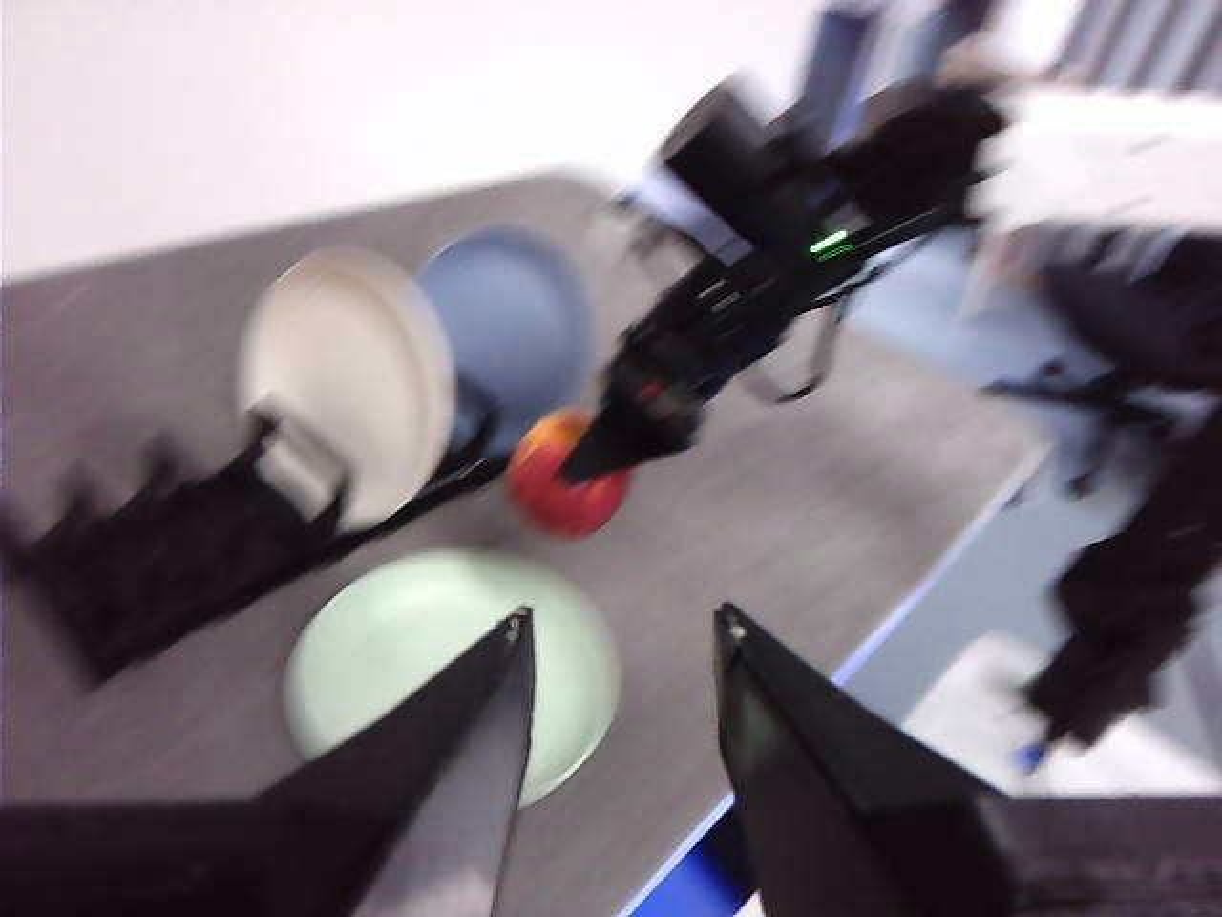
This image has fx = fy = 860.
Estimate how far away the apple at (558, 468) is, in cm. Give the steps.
Actual span ≈ 8.5 cm
Opposite edges: (531, 430), (600, 526)
Span in the image = √((600 - 531)² + (526 - 430)²) = 118 px
Depth = focal length · actual span / span in the image = 860 · 8.5 / 118 = 61.9 cm
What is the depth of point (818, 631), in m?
0.68
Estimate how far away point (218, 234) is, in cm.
95.4
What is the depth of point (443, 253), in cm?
74.5
